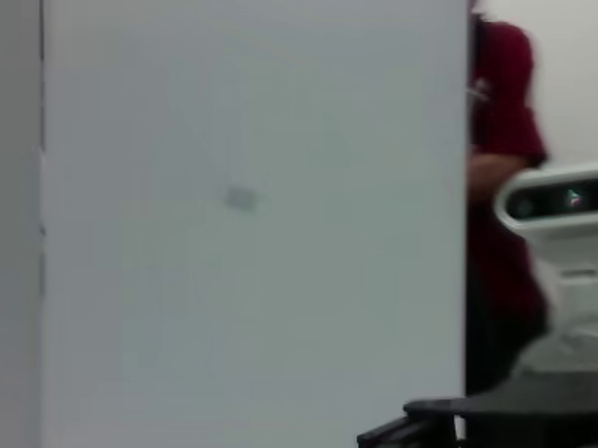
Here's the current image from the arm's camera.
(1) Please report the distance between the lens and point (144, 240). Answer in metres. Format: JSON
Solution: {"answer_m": 0.937}
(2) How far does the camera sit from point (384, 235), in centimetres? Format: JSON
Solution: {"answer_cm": 89.5}
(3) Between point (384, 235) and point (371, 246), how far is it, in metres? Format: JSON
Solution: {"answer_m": 0.015}
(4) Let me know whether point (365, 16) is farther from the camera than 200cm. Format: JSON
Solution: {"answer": false}
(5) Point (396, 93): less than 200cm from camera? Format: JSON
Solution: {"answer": true}
